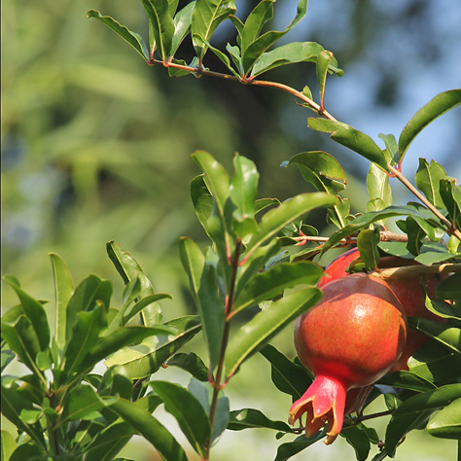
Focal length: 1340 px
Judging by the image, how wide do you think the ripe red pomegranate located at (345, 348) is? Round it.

About 2 inches.

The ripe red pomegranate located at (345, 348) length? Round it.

Maybe 3 inches.

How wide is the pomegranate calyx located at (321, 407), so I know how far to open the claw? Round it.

The pomegranate calyx located at (321, 407): about 1 inch.

